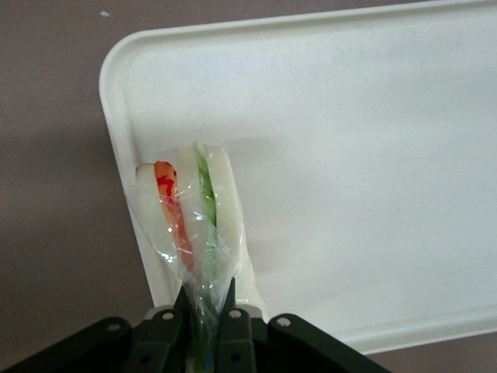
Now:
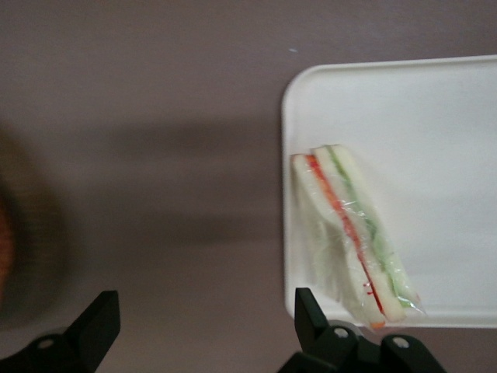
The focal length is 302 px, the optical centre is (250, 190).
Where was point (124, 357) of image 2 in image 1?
out of view
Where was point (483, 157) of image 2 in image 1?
[380, 141]
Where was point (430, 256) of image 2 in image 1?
[340, 271]
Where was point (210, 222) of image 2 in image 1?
[39, 271]
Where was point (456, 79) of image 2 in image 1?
[331, 43]
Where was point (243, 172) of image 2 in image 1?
[70, 196]
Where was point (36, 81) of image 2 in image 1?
out of view
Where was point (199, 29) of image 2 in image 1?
out of view
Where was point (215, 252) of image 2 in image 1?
[58, 310]
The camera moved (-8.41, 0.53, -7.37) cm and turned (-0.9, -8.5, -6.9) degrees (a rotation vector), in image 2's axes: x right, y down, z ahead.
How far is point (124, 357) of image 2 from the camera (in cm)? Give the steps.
Match in image 1: out of view, so can't triangulate
Depth ≈ 38.3 cm
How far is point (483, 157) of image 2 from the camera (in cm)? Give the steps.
Match in image 1: (380, 141)
Lens distortion: small
With the camera's turn undone = (380, 141) rotated by (0.9, 8.5, 6.9) degrees = (443, 152)
Parallax in x = 443 − 483 = -40 px
Pixels from centre = 443 − 250 = 193 px
Depth = (focal length × move right − pixels from centre × move ahead) / parallax = (302 × (-8.41) − 193 × (-7.37)) / (-40) = (-2539.82 − (-1422.41)) / (-40) = -1117.41 / (-40) = 27.9 cm
